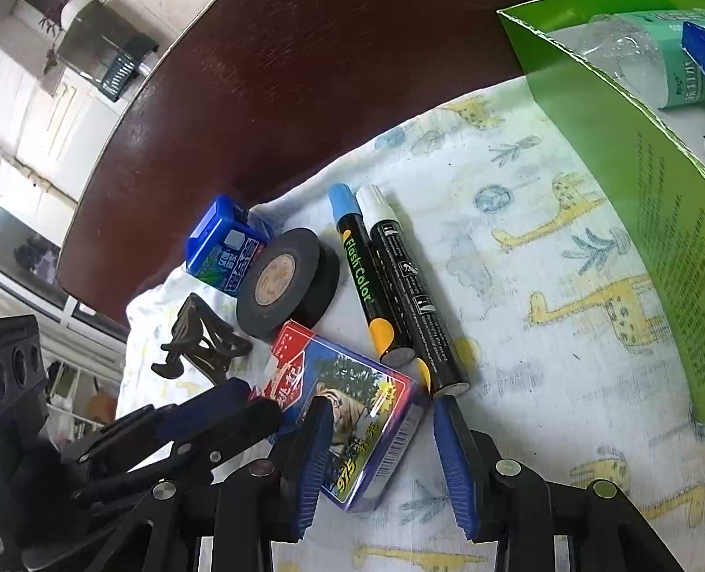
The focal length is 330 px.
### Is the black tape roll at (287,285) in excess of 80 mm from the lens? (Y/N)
Y.

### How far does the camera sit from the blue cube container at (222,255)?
Approximately 220 mm.

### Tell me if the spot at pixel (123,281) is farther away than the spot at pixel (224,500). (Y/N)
Y.

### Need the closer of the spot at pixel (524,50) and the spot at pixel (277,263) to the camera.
The spot at pixel (524,50).

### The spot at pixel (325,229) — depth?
Approximately 228 mm.

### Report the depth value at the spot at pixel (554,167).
Approximately 140 mm.

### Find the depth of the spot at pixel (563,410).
Approximately 91 mm.

